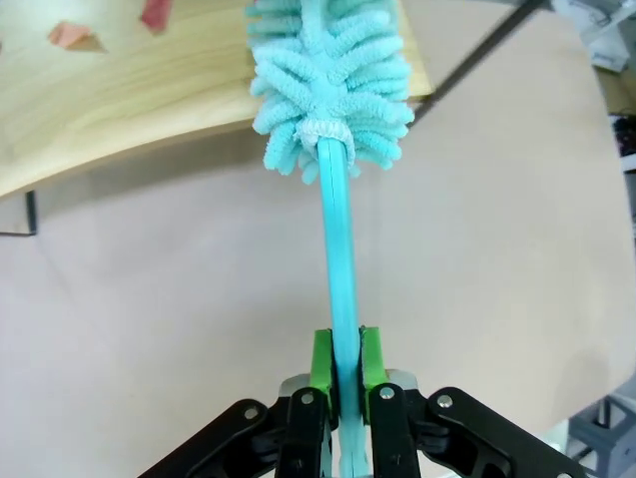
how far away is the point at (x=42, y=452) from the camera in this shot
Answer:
~32.0 cm
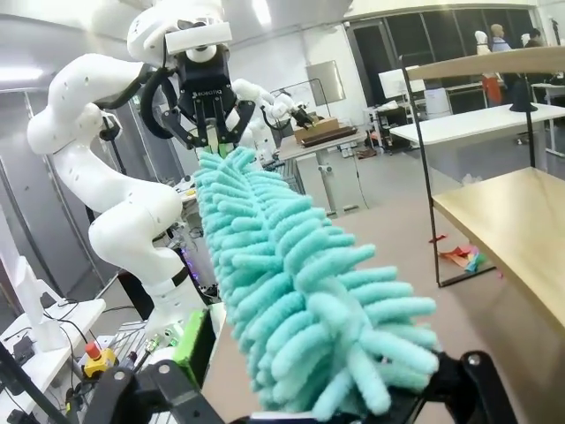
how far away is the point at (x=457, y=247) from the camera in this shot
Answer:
~54.9 cm
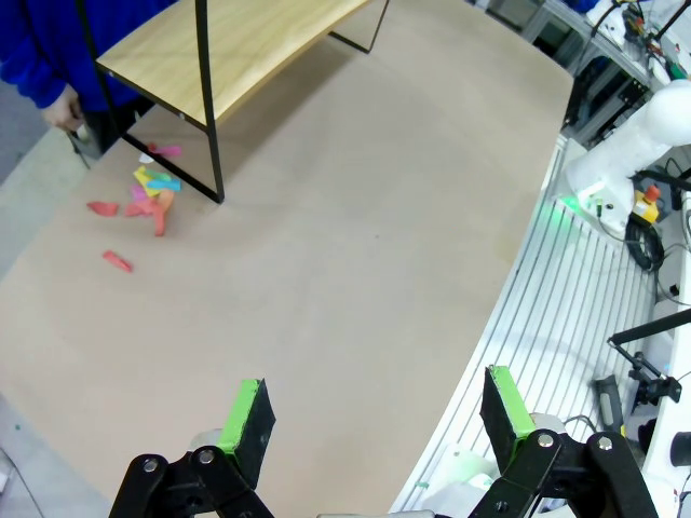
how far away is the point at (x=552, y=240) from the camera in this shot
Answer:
~78.6 cm
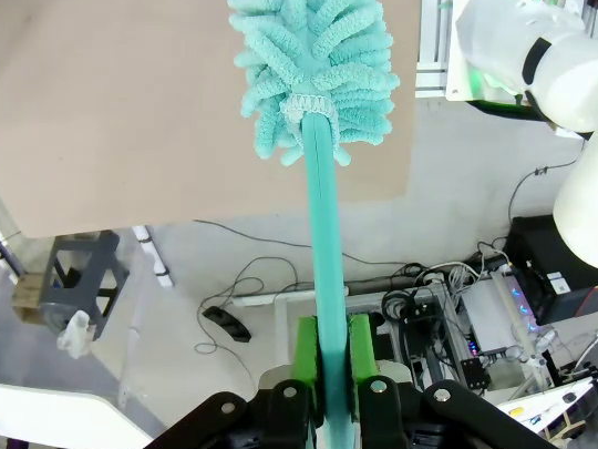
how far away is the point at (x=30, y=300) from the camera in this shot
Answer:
~181.1 cm
